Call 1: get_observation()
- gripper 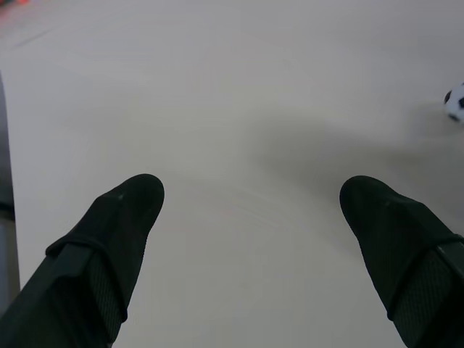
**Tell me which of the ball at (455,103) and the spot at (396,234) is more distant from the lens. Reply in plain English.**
I think the ball at (455,103).

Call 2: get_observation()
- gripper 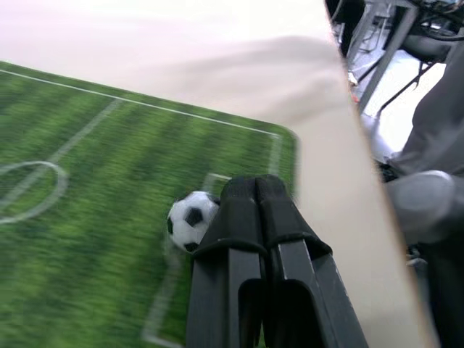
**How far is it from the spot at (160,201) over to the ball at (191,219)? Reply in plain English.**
Just about 3.0 cm.

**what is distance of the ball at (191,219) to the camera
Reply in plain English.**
The ball at (191,219) sits about 10.7 cm away.

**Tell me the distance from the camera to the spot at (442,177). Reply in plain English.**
Estimated at 36.0 cm.

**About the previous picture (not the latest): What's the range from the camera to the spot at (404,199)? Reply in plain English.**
Somewhere near 7.5 cm.

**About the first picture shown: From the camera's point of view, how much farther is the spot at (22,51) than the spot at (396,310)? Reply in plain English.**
Close to 29.8 cm.

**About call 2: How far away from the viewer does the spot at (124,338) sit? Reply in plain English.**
Close to 8.7 cm.

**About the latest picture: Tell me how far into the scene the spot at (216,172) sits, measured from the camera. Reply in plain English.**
About 15.0 cm from the camera.

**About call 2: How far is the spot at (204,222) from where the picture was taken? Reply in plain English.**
Maybe 10.3 cm.

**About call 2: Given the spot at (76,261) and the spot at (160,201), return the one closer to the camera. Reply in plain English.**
Should be the spot at (76,261).

